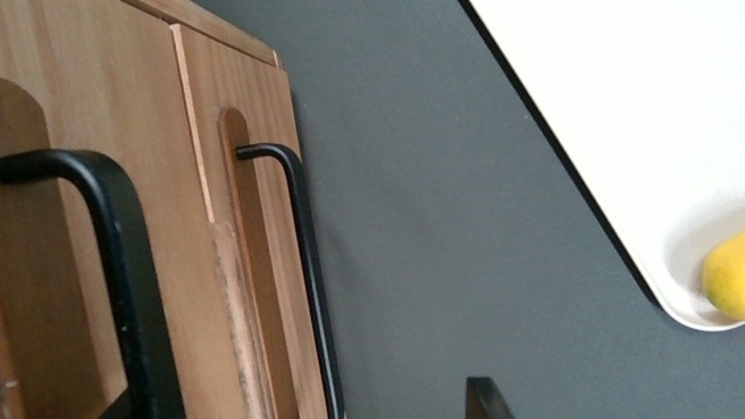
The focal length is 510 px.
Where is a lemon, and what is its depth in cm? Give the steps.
Location: (731, 265)
Endpoints: (731, 238), (731, 316)
Apparent size = 316 − 238 = 78 px
Physical size ≈ 4.8 cm
Depth = focal length × physical size ÷ apparent size = 510 × 4.8 ÷ 78 = 31.4 cm
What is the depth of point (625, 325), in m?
0.360
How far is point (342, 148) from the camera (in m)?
0.392
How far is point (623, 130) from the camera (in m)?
0.343
